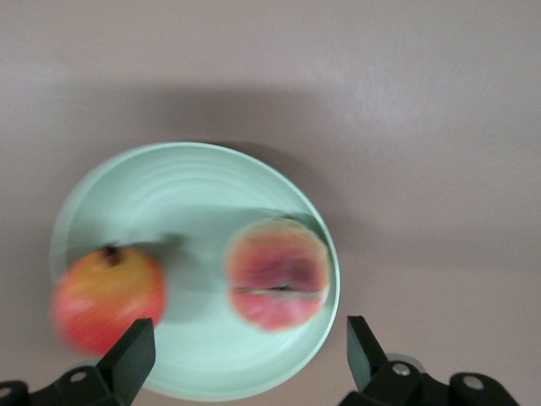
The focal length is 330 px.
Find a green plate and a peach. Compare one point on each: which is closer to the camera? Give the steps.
Green plate: at (175, 199), depth ≈ 27.2 cm
Peach: at (276, 261), depth ≈ 22.4 cm
Compare the depths: 22.4 < 27.2
Closer: peach
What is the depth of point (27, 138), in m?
0.270
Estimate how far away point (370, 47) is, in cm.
23.7
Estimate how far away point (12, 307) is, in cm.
31.9
